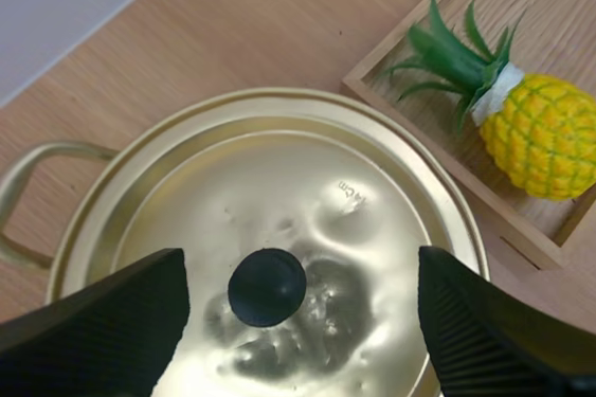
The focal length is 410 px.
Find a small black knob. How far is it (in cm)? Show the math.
Location: (267, 285)
Edge pixels: (237, 317), (296, 258)
Apparent span = √((296 − 237)² + (317 − 258)²) = 83 px
Physical span ≈ 2.7 cm
Distance = focal length × physical span / apparent span = 410 × 2.7 / 83 = 13.3 cm
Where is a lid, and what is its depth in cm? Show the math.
Location: (307, 174)
Edge pixels: (59, 253), (483, 253)
Apparent span = 483 − 59 = 424 px
Physical span ≈ 16.9 cm
Distance = focal length × physical span / apparent span = 410 × 16.9 / 424 = 16.3 cm
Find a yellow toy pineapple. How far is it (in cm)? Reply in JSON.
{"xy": [546, 131], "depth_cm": 19.8}
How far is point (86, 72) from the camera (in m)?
0.258
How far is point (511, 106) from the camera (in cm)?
20.6
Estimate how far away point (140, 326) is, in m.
0.095
